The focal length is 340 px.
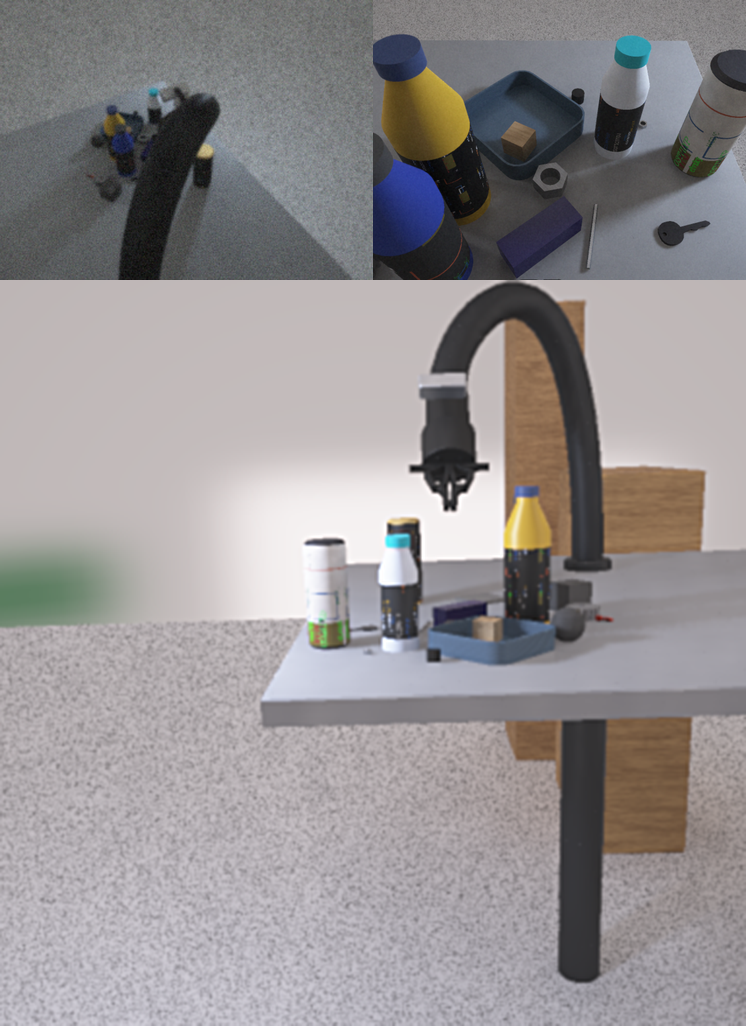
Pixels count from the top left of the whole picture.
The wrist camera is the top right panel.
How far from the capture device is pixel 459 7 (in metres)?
2.207

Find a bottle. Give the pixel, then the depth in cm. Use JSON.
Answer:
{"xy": [396, 210], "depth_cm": 18.9}

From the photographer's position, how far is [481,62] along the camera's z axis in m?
0.487

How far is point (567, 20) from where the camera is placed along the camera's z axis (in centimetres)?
213.0

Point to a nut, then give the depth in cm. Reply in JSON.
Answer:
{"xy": [547, 172], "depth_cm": 36.0}

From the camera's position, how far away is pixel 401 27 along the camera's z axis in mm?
2065

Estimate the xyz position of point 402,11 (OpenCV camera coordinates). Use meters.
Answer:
(-1.017, -0.832, 2.175)

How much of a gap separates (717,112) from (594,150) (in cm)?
14.2

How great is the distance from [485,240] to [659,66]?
0.338 metres

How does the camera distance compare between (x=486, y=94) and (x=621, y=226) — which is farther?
(x=486, y=94)

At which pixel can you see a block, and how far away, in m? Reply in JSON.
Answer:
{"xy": [539, 236], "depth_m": 0.294}

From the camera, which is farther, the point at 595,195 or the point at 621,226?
the point at 595,195

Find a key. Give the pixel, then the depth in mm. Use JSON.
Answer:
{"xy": [677, 232], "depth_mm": 325}

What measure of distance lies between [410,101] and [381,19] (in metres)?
2.285

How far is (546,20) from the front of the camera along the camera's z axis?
212.7 centimetres

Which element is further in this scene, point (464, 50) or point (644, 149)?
point (464, 50)

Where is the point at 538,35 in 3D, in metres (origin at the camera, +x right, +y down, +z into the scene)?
(-0.124, -0.627, 2.021)

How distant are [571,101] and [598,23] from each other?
73.00 inches

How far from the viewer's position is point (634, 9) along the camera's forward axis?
2.214 metres

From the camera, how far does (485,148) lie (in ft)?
1.192

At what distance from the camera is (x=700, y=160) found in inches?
13.44
